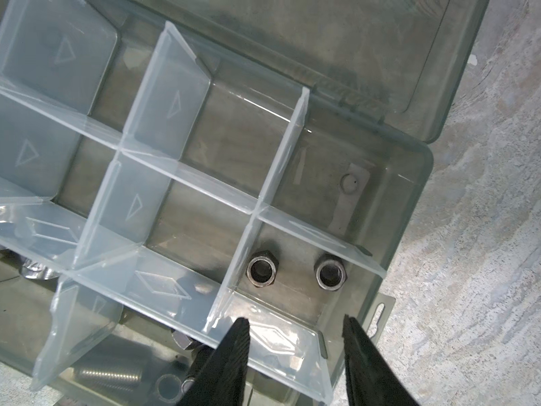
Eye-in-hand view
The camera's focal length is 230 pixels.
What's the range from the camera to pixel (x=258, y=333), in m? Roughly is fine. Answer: Roughly 0.14m from the viewpoint.
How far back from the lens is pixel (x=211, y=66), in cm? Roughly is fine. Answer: It's about 16cm away.
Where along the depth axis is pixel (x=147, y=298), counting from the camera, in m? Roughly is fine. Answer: 0.13m.
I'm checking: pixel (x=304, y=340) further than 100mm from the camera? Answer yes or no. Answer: Yes.
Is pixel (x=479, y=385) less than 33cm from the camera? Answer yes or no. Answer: Yes.
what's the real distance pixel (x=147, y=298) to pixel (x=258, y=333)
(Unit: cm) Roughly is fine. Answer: 6cm
